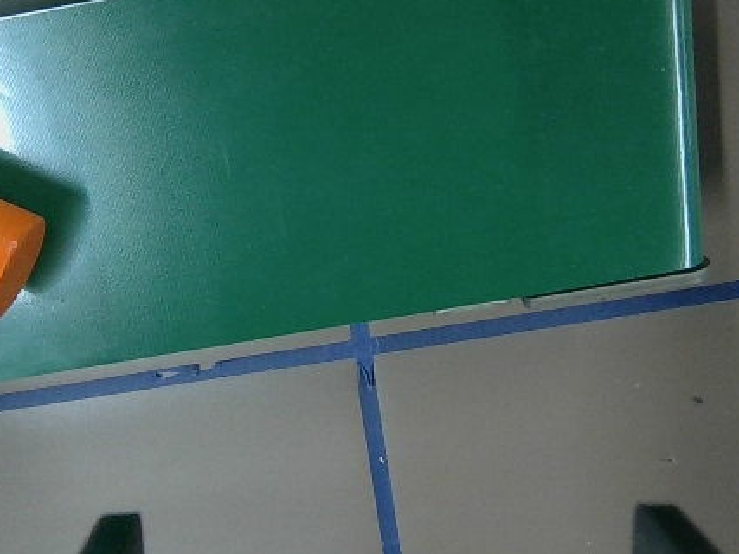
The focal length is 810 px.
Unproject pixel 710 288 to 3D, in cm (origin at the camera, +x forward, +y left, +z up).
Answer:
(42.7, -17.6, -0.5)

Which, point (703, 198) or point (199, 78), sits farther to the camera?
point (703, 198)

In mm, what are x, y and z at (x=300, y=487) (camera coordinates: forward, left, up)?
(453, 39, -117)

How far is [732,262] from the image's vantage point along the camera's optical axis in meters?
0.423

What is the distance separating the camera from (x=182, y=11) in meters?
0.301

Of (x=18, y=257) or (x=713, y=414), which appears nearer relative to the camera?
(x=18, y=257)

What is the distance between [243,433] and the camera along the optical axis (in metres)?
0.440

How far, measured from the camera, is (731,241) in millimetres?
419

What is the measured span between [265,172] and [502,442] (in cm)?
21.7

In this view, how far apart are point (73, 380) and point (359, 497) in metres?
0.169

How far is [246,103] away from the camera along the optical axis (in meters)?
0.314

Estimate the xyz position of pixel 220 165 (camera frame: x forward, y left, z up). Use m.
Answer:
(0.322, 0.060, 0.045)

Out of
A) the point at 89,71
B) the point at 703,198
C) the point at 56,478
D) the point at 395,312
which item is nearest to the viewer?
the point at 89,71

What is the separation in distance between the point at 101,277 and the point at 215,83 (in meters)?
0.096

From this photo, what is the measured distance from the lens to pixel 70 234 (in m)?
0.329

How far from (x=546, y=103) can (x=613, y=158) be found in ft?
0.120

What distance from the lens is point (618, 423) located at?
0.451 metres

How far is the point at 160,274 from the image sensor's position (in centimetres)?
33.5

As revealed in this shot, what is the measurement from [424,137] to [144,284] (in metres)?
0.132

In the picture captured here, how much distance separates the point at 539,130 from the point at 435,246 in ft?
0.205

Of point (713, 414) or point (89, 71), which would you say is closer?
point (89, 71)

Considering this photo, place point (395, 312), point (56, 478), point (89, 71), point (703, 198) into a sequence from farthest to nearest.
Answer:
point (56, 478) > point (703, 198) > point (395, 312) > point (89, 71)

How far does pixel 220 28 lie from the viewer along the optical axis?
0.999ft
